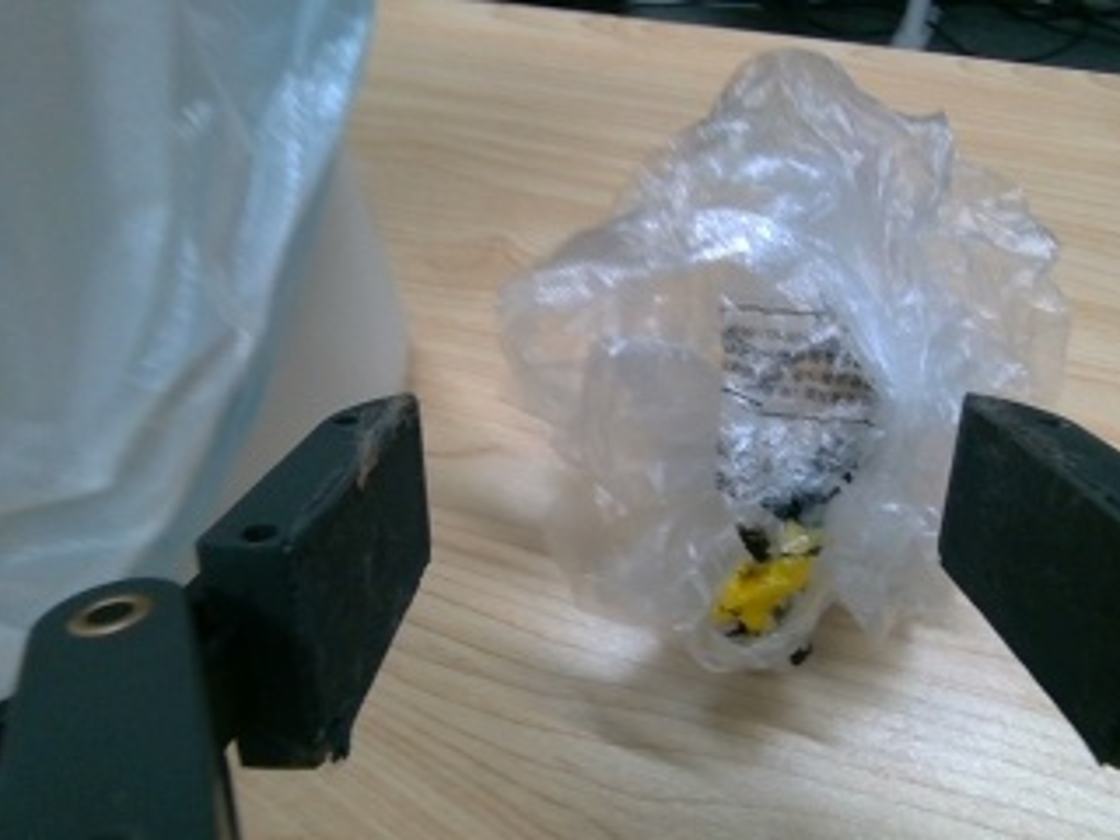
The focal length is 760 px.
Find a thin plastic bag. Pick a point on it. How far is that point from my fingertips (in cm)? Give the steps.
Where the fingertips would meet: at (685, 463), depth ≈ 11.2 cm
Thin plastic bag: at (757, 334), depth ≈ 13.8 cm
Ahead = object depth - fingertip depth = 13.8 - 11.2 = 2.6 cm
Right of the fingertips ≈ 1.5 cm
Down from the fingertips ≈ -2.2 cm
Distance = √(ahead² + right² + down²) = √(2.6² + 1.5² + (-2.2)²) = 3.7 cm
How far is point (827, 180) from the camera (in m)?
0.138
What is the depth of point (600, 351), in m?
0.140
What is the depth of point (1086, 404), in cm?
19.6
